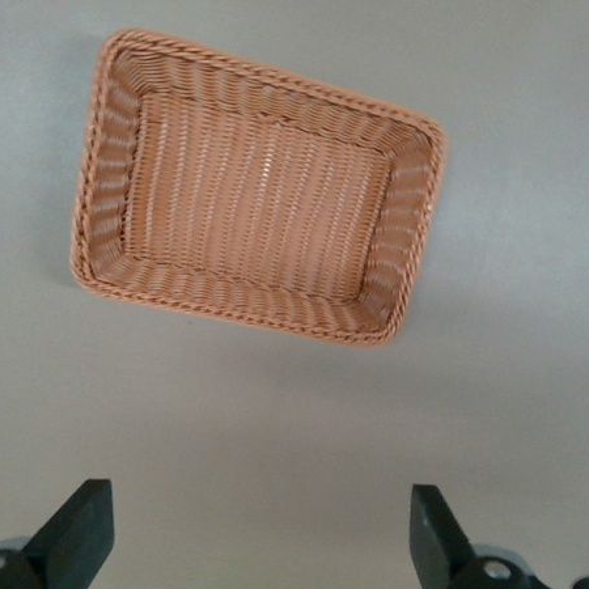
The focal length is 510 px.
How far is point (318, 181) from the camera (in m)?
0.555
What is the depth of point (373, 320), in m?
0.565
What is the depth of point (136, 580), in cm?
64.0
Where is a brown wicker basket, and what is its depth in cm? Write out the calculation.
Position in the image: (254, 195)
Opposite edges: (84, 155), (428, 224)
Apparent span = sqrt((428 - 84)^2 + (224 - 155)^2) = 351 px
True span ≈ 34.2 cm
Distance = focal length * true span / apparent span = 510 * 34.2 / 351 = 49.7 cm
